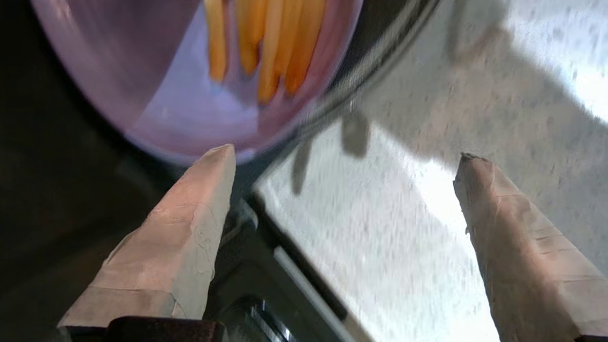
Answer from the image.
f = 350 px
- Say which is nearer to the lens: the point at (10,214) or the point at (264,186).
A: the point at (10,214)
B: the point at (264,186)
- A
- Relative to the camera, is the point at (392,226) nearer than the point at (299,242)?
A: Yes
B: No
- A
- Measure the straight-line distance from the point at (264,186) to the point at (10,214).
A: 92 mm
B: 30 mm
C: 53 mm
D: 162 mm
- D
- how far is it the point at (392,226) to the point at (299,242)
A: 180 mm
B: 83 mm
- B
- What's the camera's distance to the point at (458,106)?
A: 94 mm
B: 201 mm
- B
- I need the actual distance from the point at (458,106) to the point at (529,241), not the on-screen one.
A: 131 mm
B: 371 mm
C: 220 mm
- A
